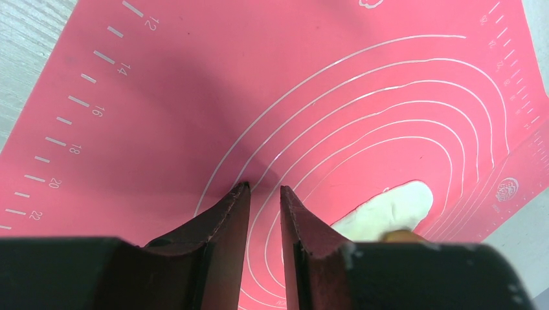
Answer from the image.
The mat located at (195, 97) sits 4.5 in from the camera.
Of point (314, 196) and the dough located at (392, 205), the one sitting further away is the dough located at (392, 205).
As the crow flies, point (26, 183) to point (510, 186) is 14.1 in.
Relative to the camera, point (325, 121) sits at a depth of 5.7 in.
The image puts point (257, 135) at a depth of 5.3 in.
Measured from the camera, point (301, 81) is 5.0 in away.
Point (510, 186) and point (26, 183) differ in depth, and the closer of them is point (26, 183).
